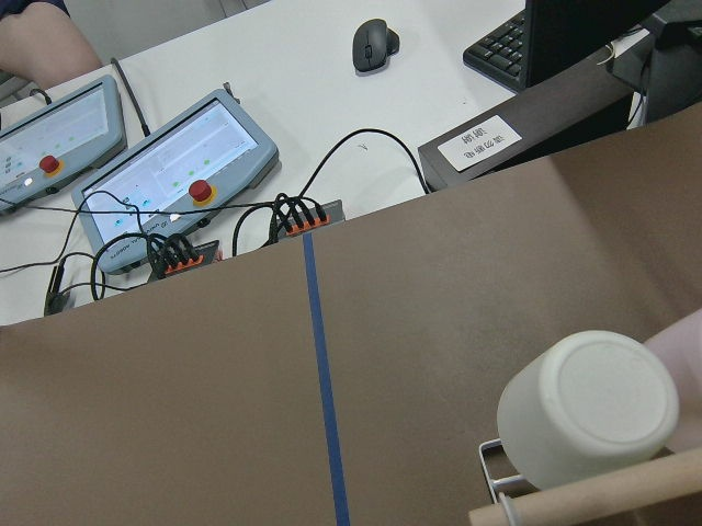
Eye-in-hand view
[INFO] pixel of the white cup: (587,411)
[INFO] distance from the surface at (87,48) to the surface at (31,311): 0.730 m
